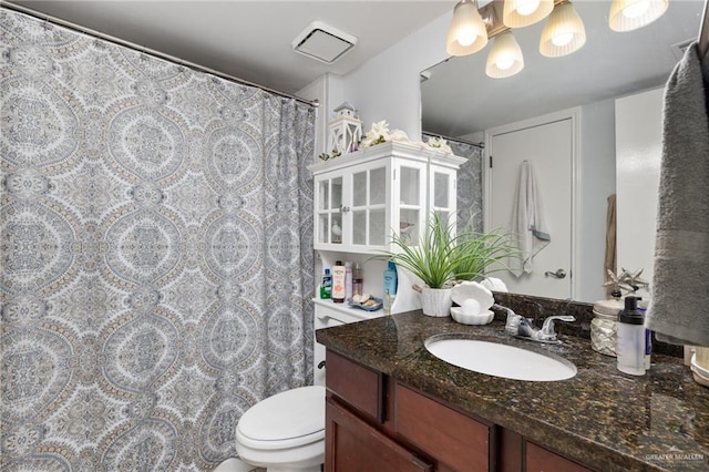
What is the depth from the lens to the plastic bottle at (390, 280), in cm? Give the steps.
Edges: (390, 260), (391, 295)
True size parallel to the image plane ≈ 15.2 cm
Size in the image = √((391 - 390)² + (295 - 260)²) = 35 px
Focal length ≈ 340 px
Distance = focal length × true size / size in the image = 340 × 15.2 / 35 = 147.7 cm
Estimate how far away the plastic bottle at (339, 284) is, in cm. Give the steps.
Edges: (338, 260), (338, 303)
True size parallel to the image plane ≈ 22.4 cm
Size in the image = 303 - 260 = 43 px
Distance = focal length × true size / size in the image = 340 × 22.4 / 43 = 177.1 cm
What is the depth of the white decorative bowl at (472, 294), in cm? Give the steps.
Edges: (451, 288), (494, 302)
True size parallel to the image plane ≈ 15.6 cm
Size in the image = √((494 - 451)² + (302 - 288)²) = 45 px
Distance = focal length × true size / size in the image = 340 × 15.6 / 45 = 117.9 cm
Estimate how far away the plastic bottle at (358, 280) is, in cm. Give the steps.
Edges: (357, 262), (357, 295)
True size parallel to the image plane ≈ 17.5 cm
Size in the image = 295 - 262 = 33 px
Distance = focal length × true size / size in the image = 340 × 17.5 / 33 = 180.3 cm
